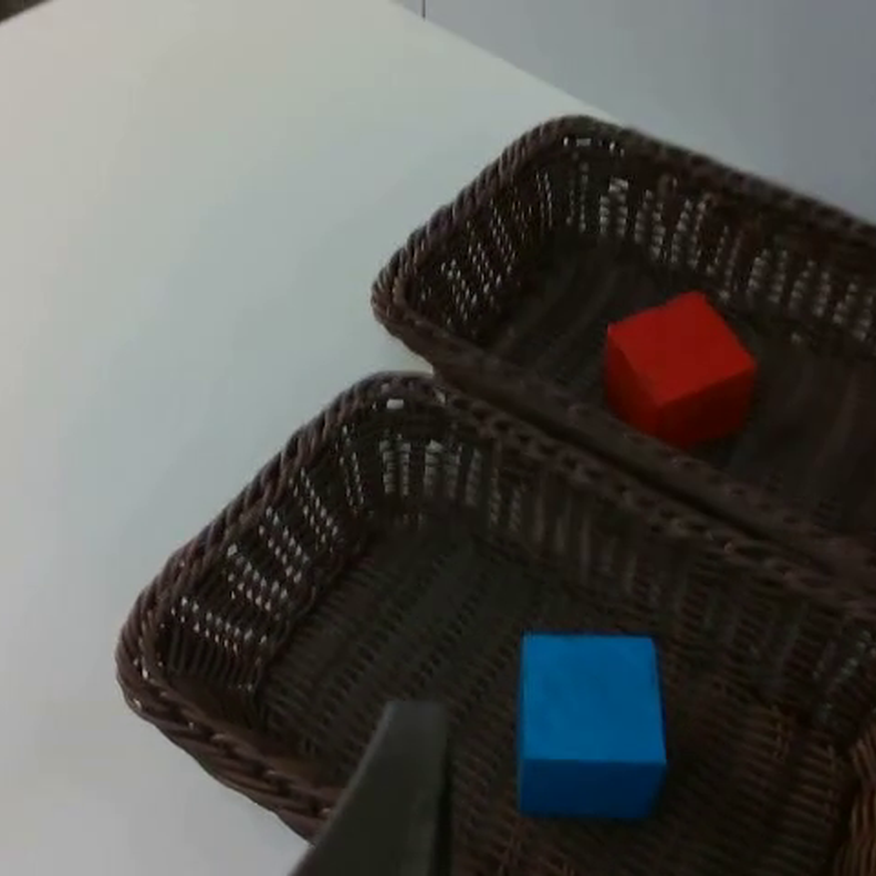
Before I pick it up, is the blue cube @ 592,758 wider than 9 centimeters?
No

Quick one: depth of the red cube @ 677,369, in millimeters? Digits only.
493

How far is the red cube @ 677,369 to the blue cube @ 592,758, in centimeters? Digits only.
18.7

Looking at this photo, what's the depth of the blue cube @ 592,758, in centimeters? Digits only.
38.7

